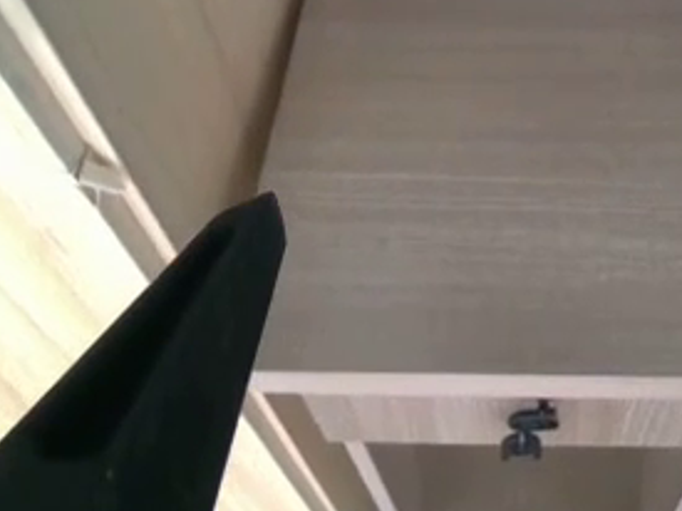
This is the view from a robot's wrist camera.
The depth of point <489, 301> is 45 cm.
Straight-line distance, point <579, 212> to point <53, 105>: 28 cm.
Comparing point <579, 212> and point <53, 105>, the more distant object is point <579, 212>.
The real-world distance between point <489, 301> and point <435, 112> is approximately 14 cm.
The estimated depth of point <437, 95> from the camera is 54 cm.
A string stretched from point <584, 293> to point <370, 420> would measure 17 cm.
From the viewpoint of this photo, point <584, 293> is 44 cm away.
